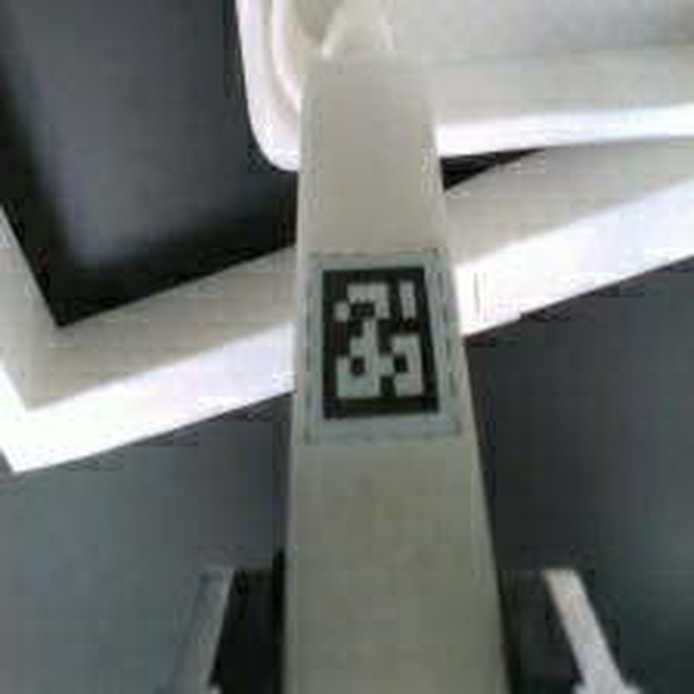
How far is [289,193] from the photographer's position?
0.675 ft

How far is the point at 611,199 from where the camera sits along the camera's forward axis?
17.6 centimetres

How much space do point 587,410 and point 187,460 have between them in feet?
0.702

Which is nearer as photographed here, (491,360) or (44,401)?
(44,401)

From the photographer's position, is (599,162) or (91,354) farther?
(91,354)

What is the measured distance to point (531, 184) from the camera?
0.190 meters

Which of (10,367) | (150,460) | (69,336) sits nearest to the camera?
(10,367)

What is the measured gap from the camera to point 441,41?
17.9 cm

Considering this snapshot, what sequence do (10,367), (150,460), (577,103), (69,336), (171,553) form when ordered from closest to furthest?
(577,103)
(10,367)
(69,336)
(150,460)
(171,553)

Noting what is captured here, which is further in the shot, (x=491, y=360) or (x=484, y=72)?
(x=491, y=360)

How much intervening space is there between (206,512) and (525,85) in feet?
0.697

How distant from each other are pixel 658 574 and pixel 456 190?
0.227 m

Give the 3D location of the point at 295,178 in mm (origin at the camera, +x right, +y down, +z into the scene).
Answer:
(-23, -38, 203)

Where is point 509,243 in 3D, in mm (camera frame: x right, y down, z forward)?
(58, -20, 180)

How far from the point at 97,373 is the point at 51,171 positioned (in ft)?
0.162

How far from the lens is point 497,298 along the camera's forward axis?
0.617 ft

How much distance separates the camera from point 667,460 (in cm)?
27.5

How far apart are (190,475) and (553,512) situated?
0.688 feet

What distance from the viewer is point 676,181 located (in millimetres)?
171

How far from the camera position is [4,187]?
202mm

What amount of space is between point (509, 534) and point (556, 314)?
0.098 metres

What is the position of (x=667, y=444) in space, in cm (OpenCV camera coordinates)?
(17.3, 3.2, 27.0)

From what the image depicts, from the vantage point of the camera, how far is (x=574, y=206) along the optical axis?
0.179 meters
